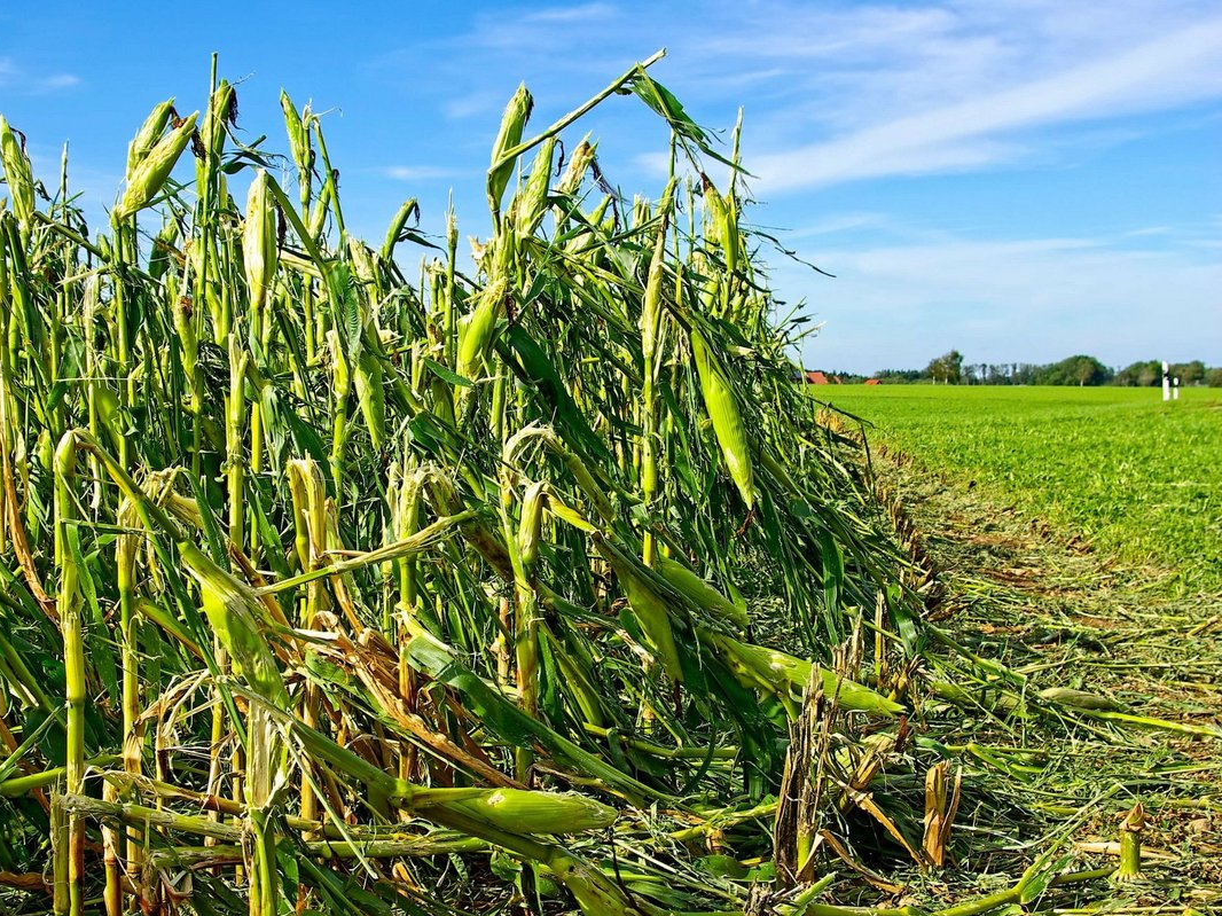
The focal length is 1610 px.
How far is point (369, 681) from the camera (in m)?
1.949
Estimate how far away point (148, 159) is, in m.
2.197
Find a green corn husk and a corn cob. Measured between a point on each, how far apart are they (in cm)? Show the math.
Green corn husk: pixel (516, 808), depth ≈ 176.6 cm
Corn cob: pixel (725, 419), depth ≈ 215.2 cm
Offset in the image plane ≈ 52.3 cm
Depth offset = 215.2 - 176.6 = 38.6 cm
Distance = sqrt(offset in the image plane^2 + depth offset^2) = sqrt(52.3^2 + 38.6^2) = 65.0 cm
